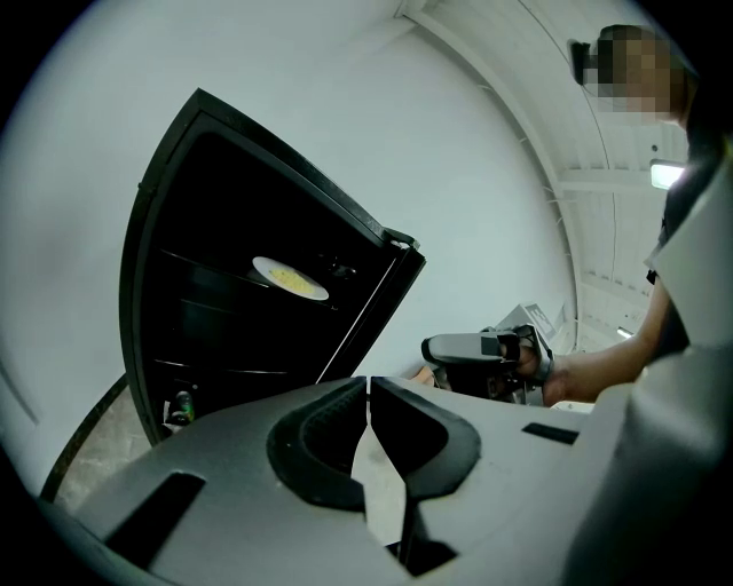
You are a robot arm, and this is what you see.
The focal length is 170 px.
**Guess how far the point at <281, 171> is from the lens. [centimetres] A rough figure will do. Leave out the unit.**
16

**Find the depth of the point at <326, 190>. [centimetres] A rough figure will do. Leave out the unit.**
20

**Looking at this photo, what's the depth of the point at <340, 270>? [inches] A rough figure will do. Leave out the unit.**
13

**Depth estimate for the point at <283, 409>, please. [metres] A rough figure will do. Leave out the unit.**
0.06

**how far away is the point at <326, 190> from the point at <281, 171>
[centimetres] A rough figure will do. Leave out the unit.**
6

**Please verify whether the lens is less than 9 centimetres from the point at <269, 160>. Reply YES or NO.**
NO.

